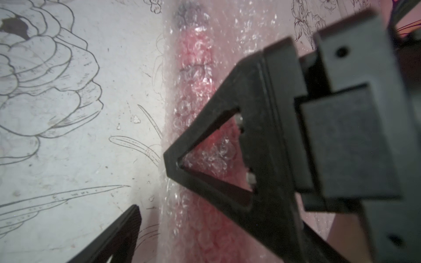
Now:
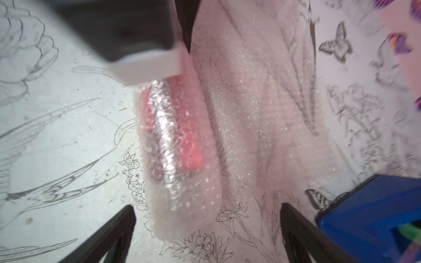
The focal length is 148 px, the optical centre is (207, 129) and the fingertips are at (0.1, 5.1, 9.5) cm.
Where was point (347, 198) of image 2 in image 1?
out of view
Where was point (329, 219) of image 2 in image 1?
out of view
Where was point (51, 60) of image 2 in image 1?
[89, 117]
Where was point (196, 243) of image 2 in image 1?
out of view
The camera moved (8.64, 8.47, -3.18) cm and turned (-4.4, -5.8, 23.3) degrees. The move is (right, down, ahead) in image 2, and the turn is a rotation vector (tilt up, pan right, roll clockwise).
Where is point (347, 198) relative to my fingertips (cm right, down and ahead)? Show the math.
Same point in image 1: out of view, so can't triangulate
Depth by eye ≈ 21.4 cm
Right of the camera ≈ 20.4 cm
Down from the camera ≈ 9.4 cm
Offset = (right, down, depth) − fingertips = (20.4, 9.4, 21.4) − (0.1, 5.1, 9.5) = (20.3, 4.3, 11.9) cm
Between the fingers? no
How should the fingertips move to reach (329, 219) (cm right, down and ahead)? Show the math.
Same point in image 1: out of view, so can't triangulate
Depth by eye ≈ 19.6 cm
Right of the camera ≈ 16.3 cm
Down from the camera ≈ 11.2 cm
Offset = (right, down, depth) − fingertips = (16.3, 11.2, 19.6) − (0.1, 5.1, 9.5) = (16.2, 6.1, 10.1) cm
Between the fingers? no
